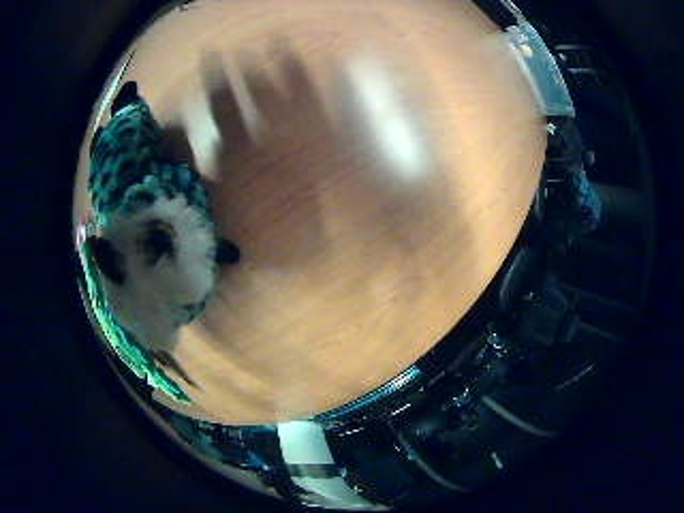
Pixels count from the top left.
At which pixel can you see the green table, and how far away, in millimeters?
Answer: no green table in this image
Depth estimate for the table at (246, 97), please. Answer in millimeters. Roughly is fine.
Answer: 70
